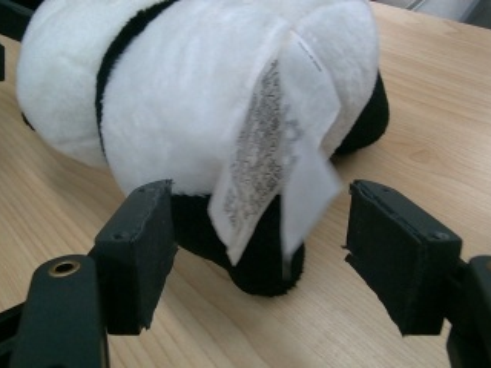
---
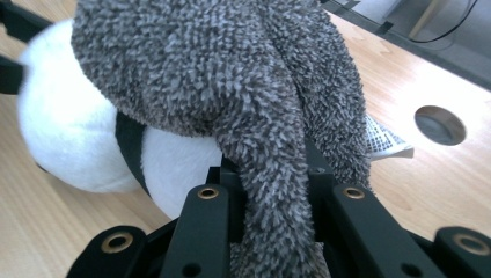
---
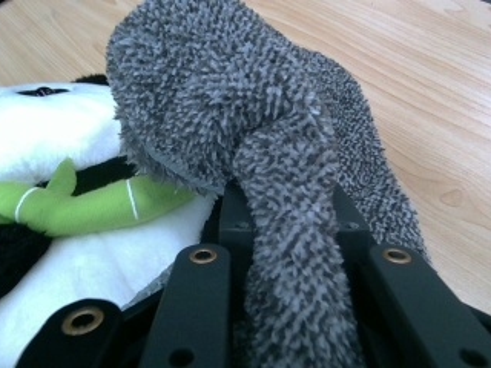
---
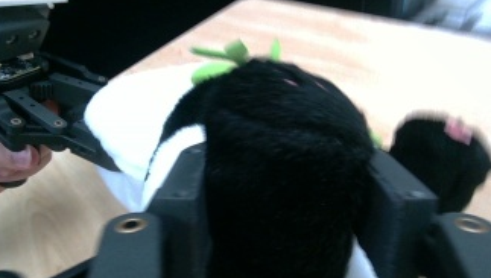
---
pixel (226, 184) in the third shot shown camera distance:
97 mm
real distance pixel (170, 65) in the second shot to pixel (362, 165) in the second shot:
87 mm
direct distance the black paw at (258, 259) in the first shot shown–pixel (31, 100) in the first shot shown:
154 mm
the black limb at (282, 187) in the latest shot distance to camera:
77 mm
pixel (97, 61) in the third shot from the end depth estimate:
80 mm
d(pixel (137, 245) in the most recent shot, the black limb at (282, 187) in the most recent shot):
34 mm
